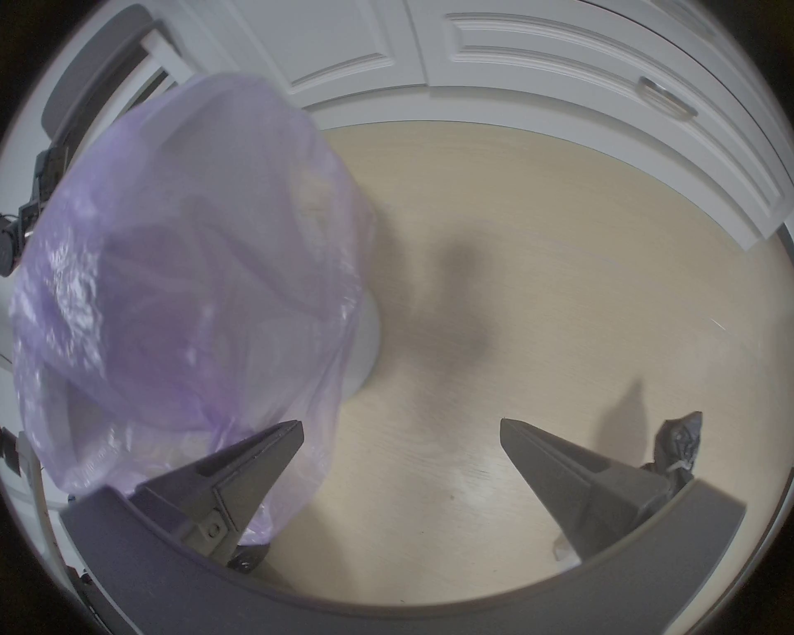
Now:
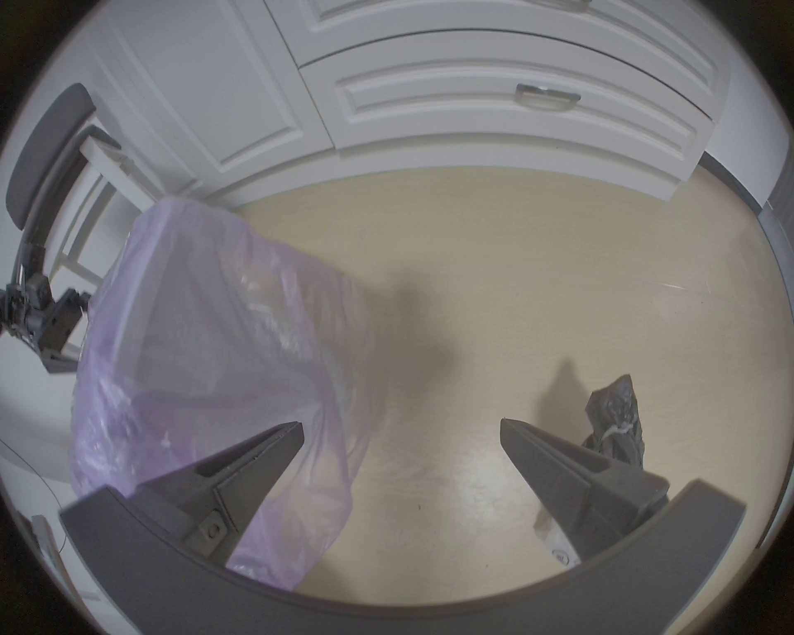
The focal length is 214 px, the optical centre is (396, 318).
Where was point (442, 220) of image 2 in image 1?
[541, 189]
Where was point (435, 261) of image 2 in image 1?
[529, 230]
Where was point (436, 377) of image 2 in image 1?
[509, 360]
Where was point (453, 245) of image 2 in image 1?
[550, 218]
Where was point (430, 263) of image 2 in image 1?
[524, 232]
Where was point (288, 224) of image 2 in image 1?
[359, 157]
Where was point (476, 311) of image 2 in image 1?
[566, 299]
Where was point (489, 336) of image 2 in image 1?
[575, 330]
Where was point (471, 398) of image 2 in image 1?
[541, 393]
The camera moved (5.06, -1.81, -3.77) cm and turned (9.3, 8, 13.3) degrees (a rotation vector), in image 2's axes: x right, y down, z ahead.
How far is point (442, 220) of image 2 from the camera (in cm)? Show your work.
Same point in image 1: (541, 189)
Lens distortion: too large to triangulate
Depth by eye ≈ 33.4 cm
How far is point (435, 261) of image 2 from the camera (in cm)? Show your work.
Same point in image 1: (529, 230)
Lens distortion: too large to triangulate
Depth by eye ≈ 30.7 cm
